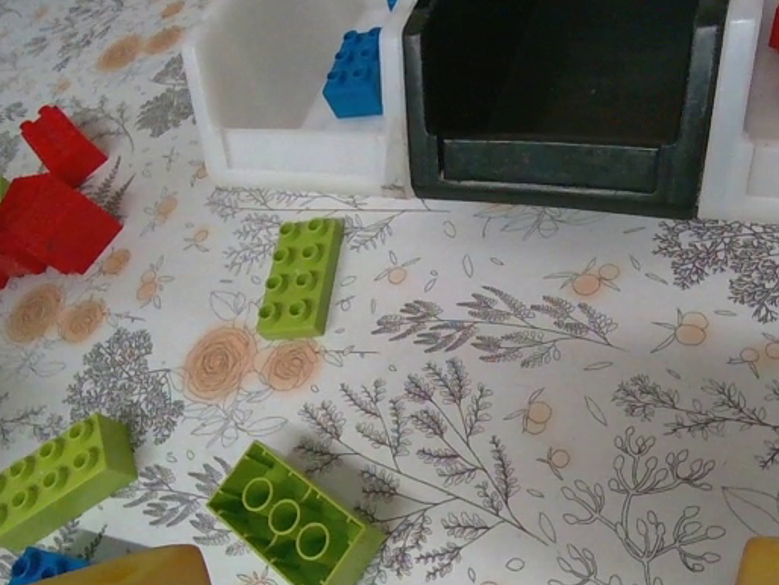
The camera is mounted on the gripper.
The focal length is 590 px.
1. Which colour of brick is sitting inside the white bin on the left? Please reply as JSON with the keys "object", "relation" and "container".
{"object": "blue brick", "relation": "in", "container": "white bin"}
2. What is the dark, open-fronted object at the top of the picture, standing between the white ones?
A black storage bin
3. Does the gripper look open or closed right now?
Open
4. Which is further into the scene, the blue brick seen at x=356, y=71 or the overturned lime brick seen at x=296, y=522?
blue brick
